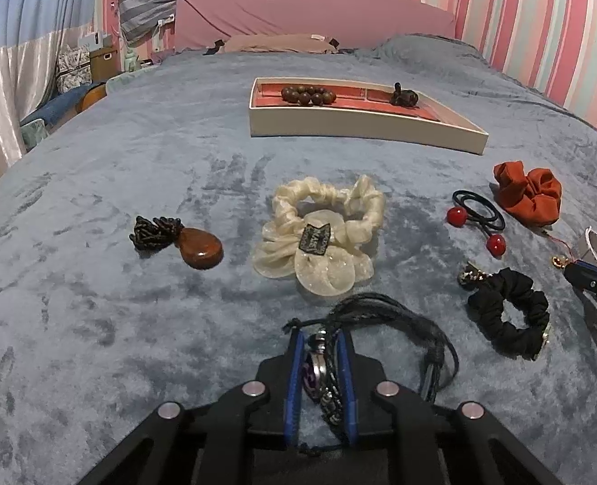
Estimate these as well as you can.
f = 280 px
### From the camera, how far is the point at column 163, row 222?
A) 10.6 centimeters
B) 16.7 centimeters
B)

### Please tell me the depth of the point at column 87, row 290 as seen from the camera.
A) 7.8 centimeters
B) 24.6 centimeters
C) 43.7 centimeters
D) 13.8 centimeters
D)

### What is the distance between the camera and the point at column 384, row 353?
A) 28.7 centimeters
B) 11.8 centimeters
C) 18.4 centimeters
B)

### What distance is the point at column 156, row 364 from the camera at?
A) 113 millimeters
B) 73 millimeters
A)

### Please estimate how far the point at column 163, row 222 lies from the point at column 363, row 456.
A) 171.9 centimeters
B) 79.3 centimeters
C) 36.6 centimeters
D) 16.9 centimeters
D)

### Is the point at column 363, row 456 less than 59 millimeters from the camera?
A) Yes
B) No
B)

